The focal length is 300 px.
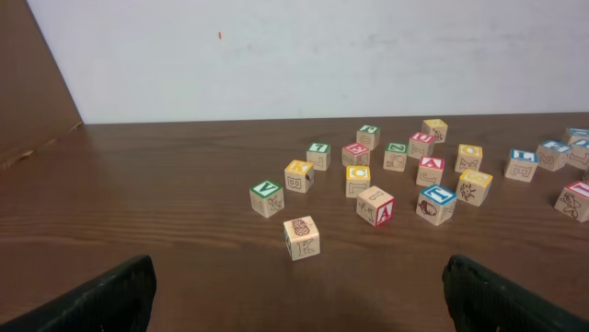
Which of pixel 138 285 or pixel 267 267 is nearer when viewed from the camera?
pixel 138 285

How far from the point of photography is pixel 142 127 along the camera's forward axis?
63.2 cm

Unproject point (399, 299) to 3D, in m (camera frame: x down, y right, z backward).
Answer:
(0.118, 0.092, -0.264)

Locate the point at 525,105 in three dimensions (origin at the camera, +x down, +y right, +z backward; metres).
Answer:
(-0.119, 0.449, -0.580)

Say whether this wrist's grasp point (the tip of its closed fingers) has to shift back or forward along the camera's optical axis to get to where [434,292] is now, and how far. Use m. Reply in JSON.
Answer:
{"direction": "forward", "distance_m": 0.172}

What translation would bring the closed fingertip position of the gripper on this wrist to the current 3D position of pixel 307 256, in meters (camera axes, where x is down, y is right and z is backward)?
(0.059, 0.013, -0.214)

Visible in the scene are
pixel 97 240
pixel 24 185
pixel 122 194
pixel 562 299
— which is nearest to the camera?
pixel 562 299

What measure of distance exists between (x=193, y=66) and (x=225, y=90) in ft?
0.25

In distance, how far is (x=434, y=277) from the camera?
0.28m

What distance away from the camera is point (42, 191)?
1.464 feet

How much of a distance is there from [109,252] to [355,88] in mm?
480

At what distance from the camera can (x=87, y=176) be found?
1.558ft

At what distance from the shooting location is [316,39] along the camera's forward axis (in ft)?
1.78

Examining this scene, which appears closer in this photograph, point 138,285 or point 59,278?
point 138,285

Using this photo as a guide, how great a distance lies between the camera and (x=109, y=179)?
1.517 ft

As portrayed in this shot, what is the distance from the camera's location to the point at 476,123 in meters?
0.55

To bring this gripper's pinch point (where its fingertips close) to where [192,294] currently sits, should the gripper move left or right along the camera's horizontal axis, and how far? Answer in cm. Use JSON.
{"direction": "left", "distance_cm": 9.6}

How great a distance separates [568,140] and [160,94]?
2.366 ft

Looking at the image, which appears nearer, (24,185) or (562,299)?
(562,299)

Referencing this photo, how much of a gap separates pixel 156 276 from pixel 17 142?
1.517 ft

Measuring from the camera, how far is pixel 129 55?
58.2 centimetres

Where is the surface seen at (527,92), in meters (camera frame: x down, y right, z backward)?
(-0.141, 0.443, -0.566)

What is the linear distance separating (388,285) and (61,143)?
25.81 inches

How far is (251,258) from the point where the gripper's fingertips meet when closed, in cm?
23.0

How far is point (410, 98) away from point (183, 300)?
52.2cm

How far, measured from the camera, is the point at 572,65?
535 millimetres

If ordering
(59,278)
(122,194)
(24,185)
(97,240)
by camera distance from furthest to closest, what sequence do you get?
(24,185)
(122,194)
(97,240)
(59,278)
